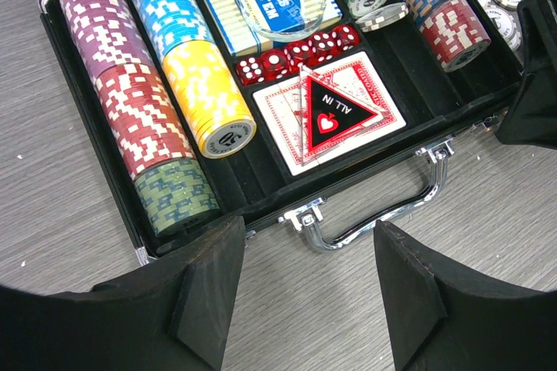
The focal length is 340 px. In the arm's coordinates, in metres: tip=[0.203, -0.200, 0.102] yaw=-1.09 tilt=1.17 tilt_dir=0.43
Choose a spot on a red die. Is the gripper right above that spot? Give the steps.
Red die: at (251, 73)
Where the gripper would land: (293, 249)
Offset right in the picture: about -0.033 m
Offset up in the picture: about 0.116 m
Picture right, in the arm's axes = (cos(yaw), sin(yaw)) = (cos(-1.09), sin(-1.09)) = (0.462, -0.887)
Picture up, in the arm's axes = (-sin(yaw), cos(yaw)) = (0.887, 0.462)
Move = offset right * picture right + offset up * picture up = -0.033 * (0.462, -0.887) + 0.116 * (0.887, 0.462) = (0.088, 0.083) m
Goal = tip + move = (0.203, -0.200) + (0.088, 0.083) = (0.291, -0.117) m
Length of the move = sqrt(0.088^2 + 0.083^2) = 0.121 m
Lined up (within 0.02 m)? 0.121 >= 0.02, so no
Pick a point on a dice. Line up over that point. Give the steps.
Dice: at (274, 59)
Where the gripper would land: (293, 249)
Offset right in the picture: about -0.018 m
Offset up in the picture: about 0.129 m
Picture right, in the arm's axes = (cos(yaw), sin(yaw)) = (cos(-1.09), sin(-1.09)) = (0.462, -0.887)
Picture up, in the arm's axes = (-sin(yaw), cos(yaw)) = (0.887, 0.462)
Move = offset right * picture right + offset up * picture up = -0.018 * (0.462, -0.887) + 0.129 * (0.887, 0.462) = (0.106, 0.076) m
Goal = tip + move = (0.203, -0.200) + (0.106, 0.076) = (0.309, -0.124) m
Length of the move = sqrt(0.106^2 + 0.076^2) = 0.130 m
Already lined up (within 0.02 m)? 0.130 >= 0.02, so no
